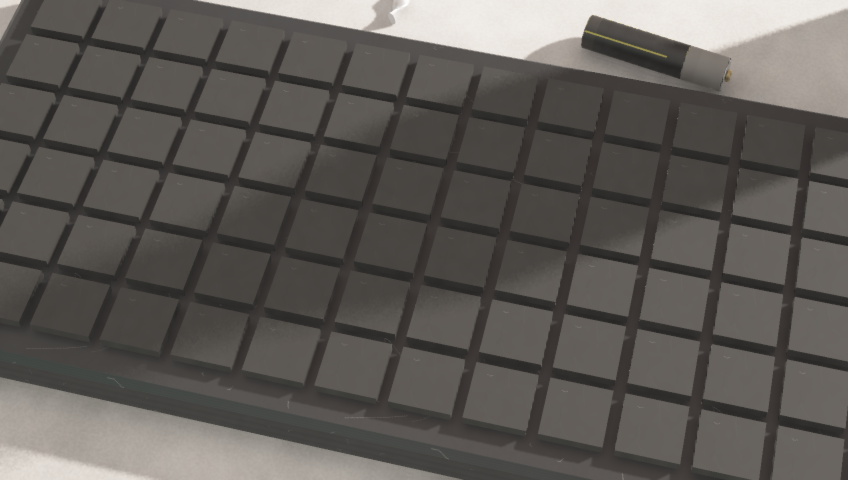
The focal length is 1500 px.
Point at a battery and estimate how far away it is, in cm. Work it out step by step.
Position in the image: (656, 53)
Edges: (584, 29), (730, 76)
Apparent span = √((730 − 584)² + (76 − 29)²) = 153 px
True span ≈ 4.6 cm
Distance from the camera = focal length × true span / apparent span = 1500 × 4.6 / 153 = 45.1 cm
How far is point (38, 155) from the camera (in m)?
0.416
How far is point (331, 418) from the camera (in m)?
0.374
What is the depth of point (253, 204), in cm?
40.6
